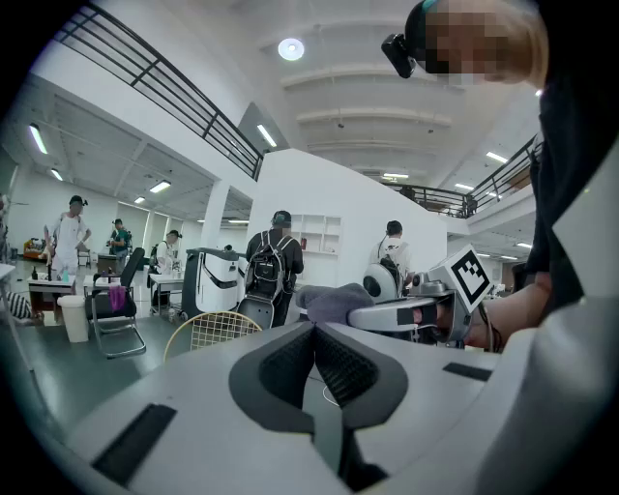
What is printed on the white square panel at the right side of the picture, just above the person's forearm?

It is a black-and-white square fiducial marker.

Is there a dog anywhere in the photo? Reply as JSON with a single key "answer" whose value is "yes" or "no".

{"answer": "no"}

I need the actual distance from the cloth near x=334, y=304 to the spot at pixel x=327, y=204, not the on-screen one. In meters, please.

2.54 m

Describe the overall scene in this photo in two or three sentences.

A fisheye view shows a large, bright indoor workspace with white walls, a high ceiling and a railed upper level. Several people stand around the room, some near tables and some wearing backpacks. A pale gripper with dark jaws fills the foreground, and a person leans in from the right.

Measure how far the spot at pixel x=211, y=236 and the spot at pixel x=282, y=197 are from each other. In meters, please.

1.55 m

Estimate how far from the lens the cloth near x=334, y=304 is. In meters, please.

0.17 m

